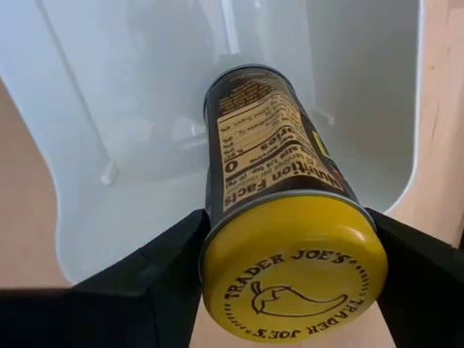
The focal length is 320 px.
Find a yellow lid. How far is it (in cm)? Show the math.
Location: (295, 259)
Edge pixels: (204, 295), (380, 242)
Size in the image = √((380 - 204)² + (295 - 242)²) = 184 px
Real size ≈ 4.3 cm
Distance = focal length × real size / size in the image = 320 × 4.3 / 184 = 7.5 cm
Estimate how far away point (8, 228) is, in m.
0.181
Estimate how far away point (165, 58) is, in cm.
15.9
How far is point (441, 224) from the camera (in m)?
0.253
